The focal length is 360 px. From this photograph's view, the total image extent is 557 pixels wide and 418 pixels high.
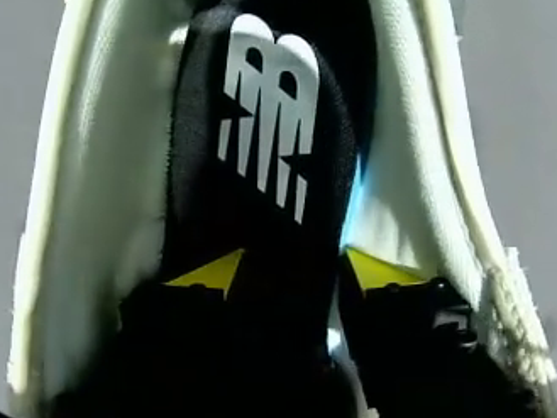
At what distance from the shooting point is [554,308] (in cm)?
17.2

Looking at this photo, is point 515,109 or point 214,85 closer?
point 214,85

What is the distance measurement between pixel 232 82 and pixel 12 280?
0.16m

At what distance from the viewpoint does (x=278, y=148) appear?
98mm

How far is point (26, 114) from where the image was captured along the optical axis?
5.25 inches

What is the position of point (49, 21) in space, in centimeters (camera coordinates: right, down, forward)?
(-10.8, -7.9, 12.4)

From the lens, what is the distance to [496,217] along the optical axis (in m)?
0.15

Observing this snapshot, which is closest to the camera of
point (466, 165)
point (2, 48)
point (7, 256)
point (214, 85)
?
point (466, 165)

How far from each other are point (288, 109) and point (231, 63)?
2.1 centimetres

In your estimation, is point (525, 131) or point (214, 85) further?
point (525, 131)

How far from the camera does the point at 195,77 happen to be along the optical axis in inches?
3.69

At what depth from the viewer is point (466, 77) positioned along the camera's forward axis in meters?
0.14

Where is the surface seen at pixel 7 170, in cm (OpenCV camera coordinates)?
(-13.2, -1.0, 13.9)

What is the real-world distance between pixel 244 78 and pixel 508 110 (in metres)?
0.13

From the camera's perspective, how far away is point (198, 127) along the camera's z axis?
0.10m

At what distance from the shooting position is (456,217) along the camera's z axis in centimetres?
6.7

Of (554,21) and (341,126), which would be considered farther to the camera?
(554,21)

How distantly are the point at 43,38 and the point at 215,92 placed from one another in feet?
0.35

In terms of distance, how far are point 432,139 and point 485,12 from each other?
12.6 centimetres

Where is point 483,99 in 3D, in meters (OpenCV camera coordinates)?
(0.096, -0.047, 0.142)

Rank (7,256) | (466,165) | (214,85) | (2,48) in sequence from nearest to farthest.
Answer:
(466,165) → (214,85) → (2,48) → (7,256)

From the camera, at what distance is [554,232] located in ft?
0.53

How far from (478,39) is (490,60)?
0.01 metres
